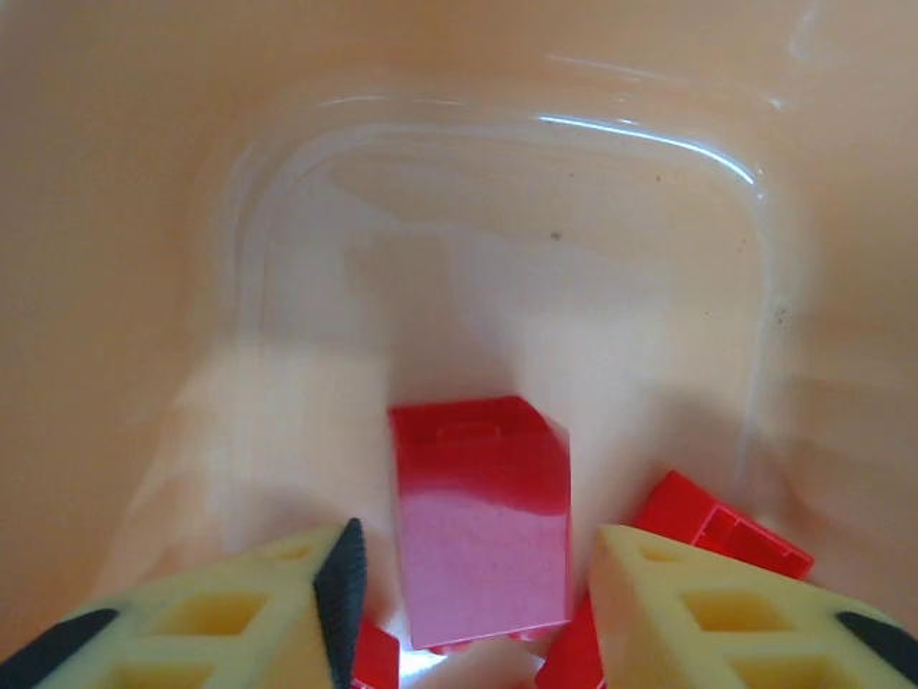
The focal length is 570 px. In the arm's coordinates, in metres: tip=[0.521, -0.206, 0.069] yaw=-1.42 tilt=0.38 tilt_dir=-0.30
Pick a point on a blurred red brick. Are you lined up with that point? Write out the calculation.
Blurred red brick: pixel (481, 518)
Going straight down, the gripper lands at: (467, 538)
Error right in the image ≈ 0.003 m
Error up in the image ≈ 0.004 m
Image right, in the arm's axes = (cos(yaw), sin(yaw)) = (cos(-1.42), sin(-1.42)) = (0.150, -0.989)
Image up, in the arm's axes = (-sin(yaw), cos(yaw)) = (0.989, 0.150)
Move = error right × image right + error up × image up = 0.003 × (0.150, -0.989) + 0.004 × (0.989, 0.150) = (0.004, -0.002) m
New position = tip + move = (0.521, -0.206) + (0.004, -0.002) = (0.525, -0.208) m
Length of the move = √(0.004² + (-0.002)²) = 0.004 m
Lined up (within 0.02 m)? 0.004 < 0.02, so yes
